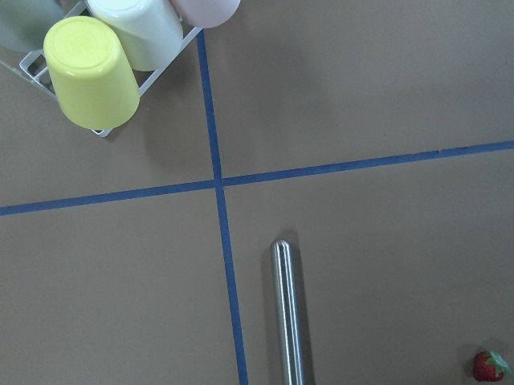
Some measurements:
Input: If you cut the photo in half but wanted to keep the cup, which half would you throw away, right or left?
Output: right
Input: If this image were a map with north pointing up, which of the cup or the yellow tumbler would lie further north?
Output: the cup
